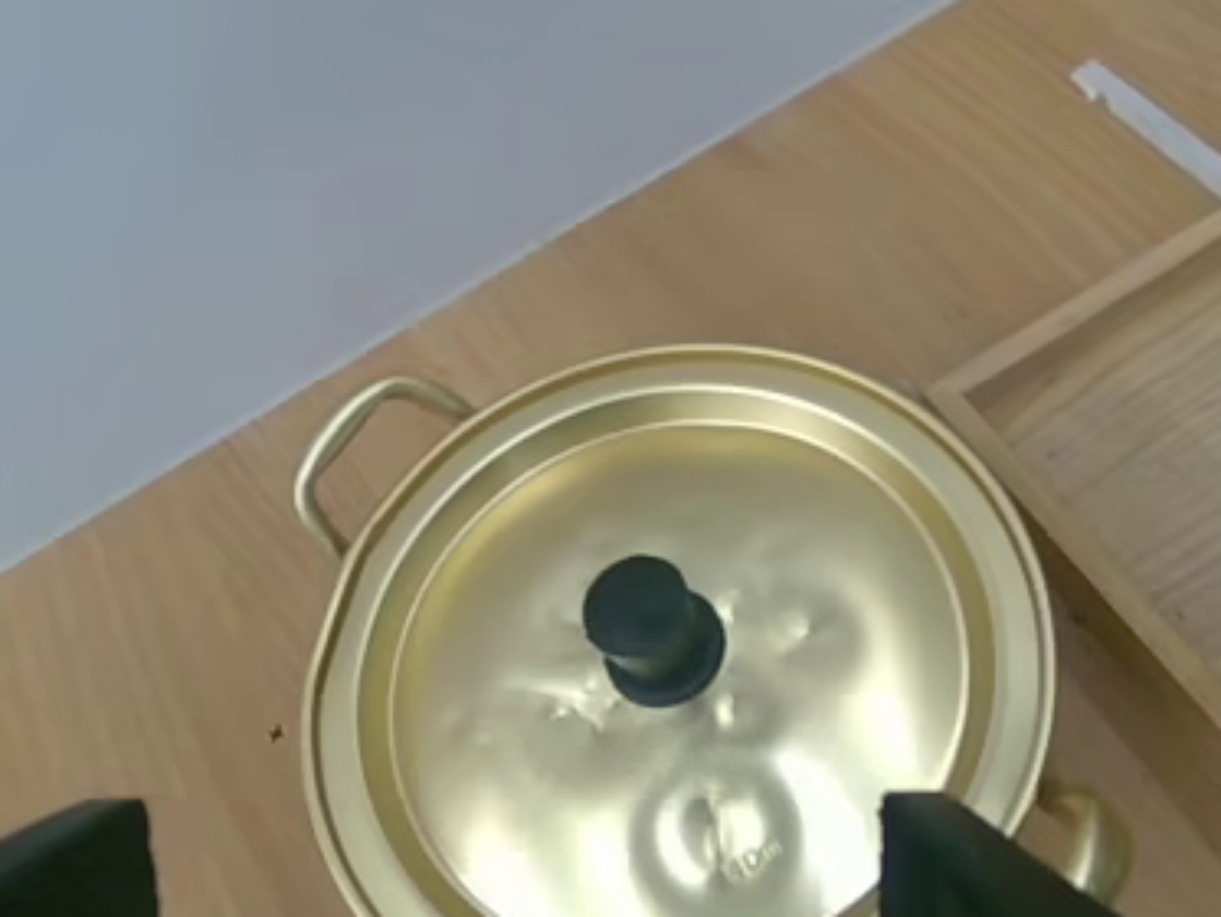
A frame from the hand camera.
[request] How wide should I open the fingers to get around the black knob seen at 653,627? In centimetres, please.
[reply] 2.3
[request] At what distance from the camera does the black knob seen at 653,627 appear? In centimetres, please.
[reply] 26.0
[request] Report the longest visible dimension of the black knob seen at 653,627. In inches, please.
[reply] 1.3
